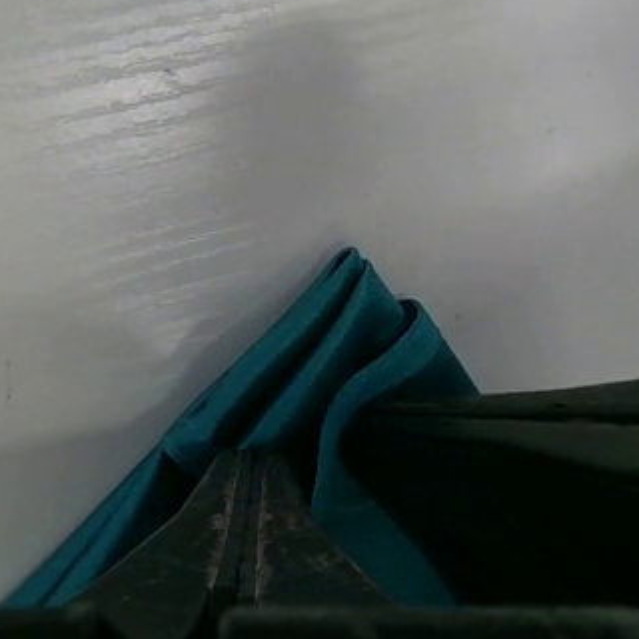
**How close are the fingertips to the napkin at pixel (334,336), distance-wise (centimeters)? Digits only.**
3.1

